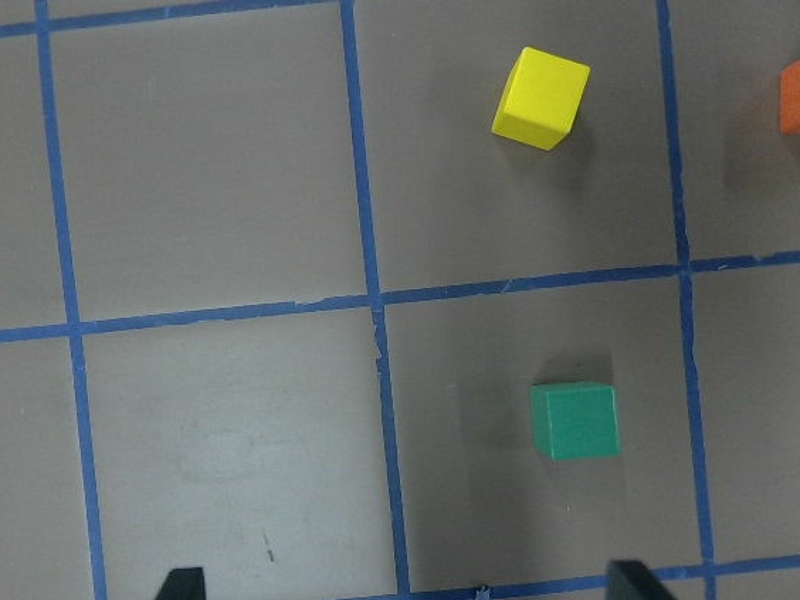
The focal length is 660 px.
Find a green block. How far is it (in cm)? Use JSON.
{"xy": [575, 414], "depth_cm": 46.4}
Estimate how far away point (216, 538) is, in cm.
52.2
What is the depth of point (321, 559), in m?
0.521
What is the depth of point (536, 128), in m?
0.470
